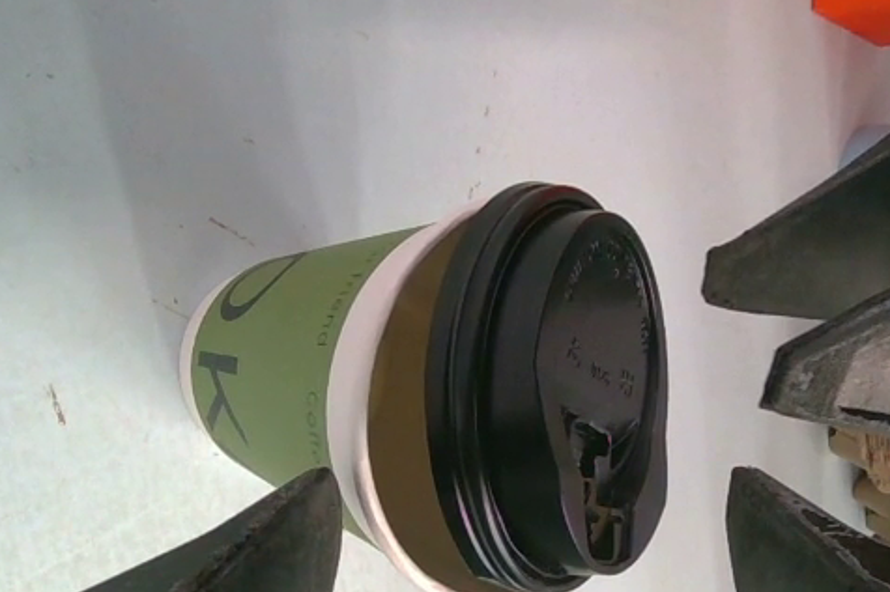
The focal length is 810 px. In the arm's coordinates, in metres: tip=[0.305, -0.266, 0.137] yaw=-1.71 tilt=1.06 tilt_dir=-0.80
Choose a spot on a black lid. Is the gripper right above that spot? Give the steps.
Black lid: pixel (545, 350)
Where the gripper would land: (532, 485)
Gap right in the image ≈ -0.003 m
Gap up in the image ≈ 0.026 m
Image right, in the arm's axes = (cos(yaw), sin(yaw)) = (cos(-1.71), sin(-1.71)) = (-0.139, -0.990)
Image up, in the arm's axes = (-sin(yaw), cos(yaw)) = (0.990, -0.139)
Move = gap right * image right + gap up * image up = -0.003 * (-0.139, -0.990) + 0.026 * (0.990, -0.139) = (0.026, -0.001) m
Goal = tip + move = (0.305, -0.266) + (0.026, -0.001) = (0.331, -0.267) m
Distance to move = sqrt(0.026^2 + (-0.001)^2) = 0.026 m
Lined up (within 0.02 m)? 0.026 >= 0.02, so no
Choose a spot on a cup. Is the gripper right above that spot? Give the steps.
Cup: pixel (429, 359)
Where the gripper would land: (532, 485)
Gap right in the image ≈ -0.018 m
Gap up in the image ≈ 0.025 m
Image right, in the arm's axes = (cos(yaw), sin(yaw)) = (cos(-1.71), sin(-1.71)) = (-0.139, -0.990)
Image up, in the arm's axes = (-sin(yaw), cos(yaw)) = (0.990, -0.139)
Move = gap right * image right + gap up * image up = -0.018 * (-0.139, -0.990) + 0.025 * (0.990, -0.139) = (0.027, 0.014) m
Goal = tip + move = (0.305, -0.266) + (0.027, 0.014) = (0.332, -0.252) m
Distance to move = sqrt(0.027^2 + 0.014^2) = 0.030 m
Lined up (within 0.02 m)? 0.030 >= 0.02, so no
